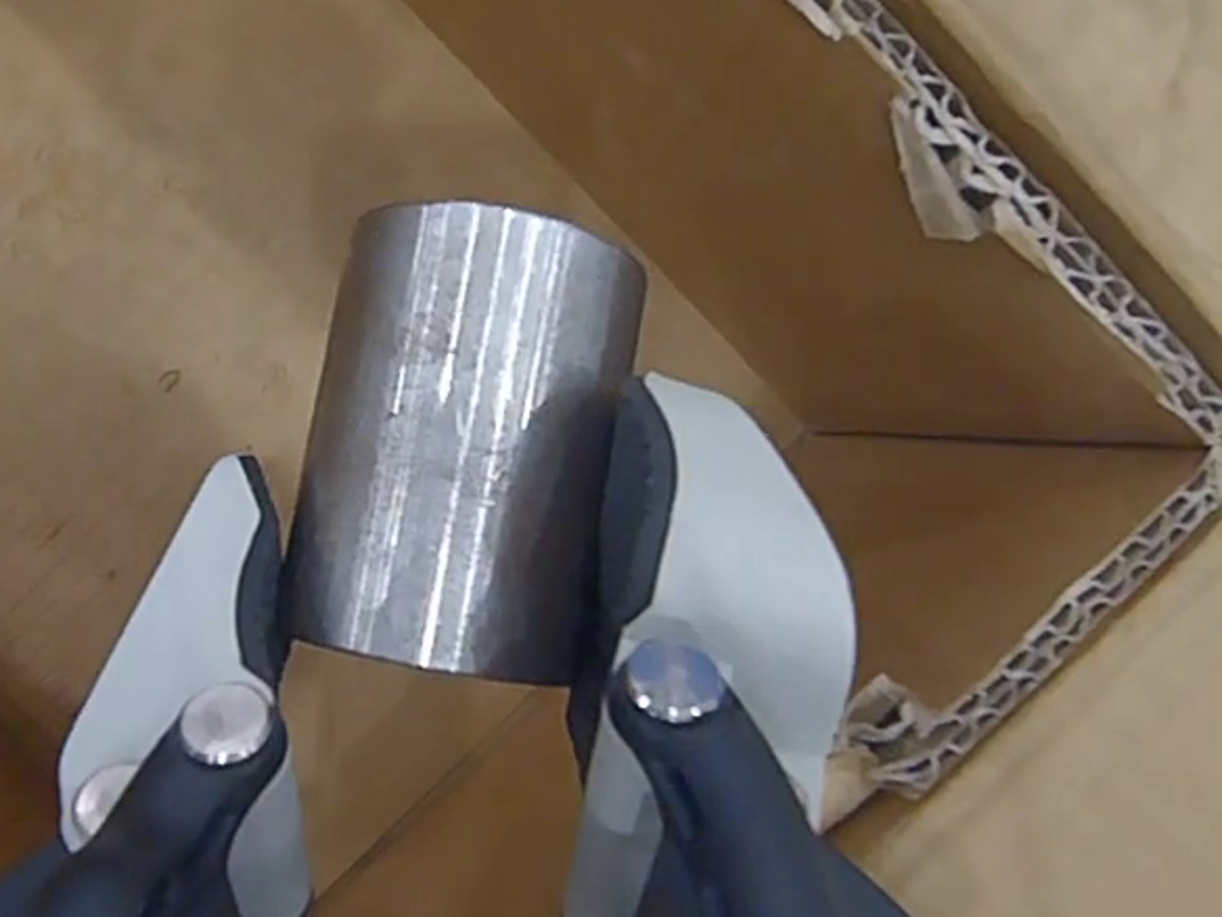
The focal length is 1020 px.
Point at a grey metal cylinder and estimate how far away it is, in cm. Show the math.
Location: (482, 329)
Endpoints: (422, 666), (506, 209)
Apparent size = sqrt((506 - 422)^2 + (666 - 209)^2) = 465 px
Real size ≈ 4.8 cm
Depth = focal length * real size / apparent size = 1020 * 4.8 / 465 = 10.5 cm
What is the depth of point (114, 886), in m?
0.073
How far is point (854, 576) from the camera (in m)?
0.181
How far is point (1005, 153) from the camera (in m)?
0.122
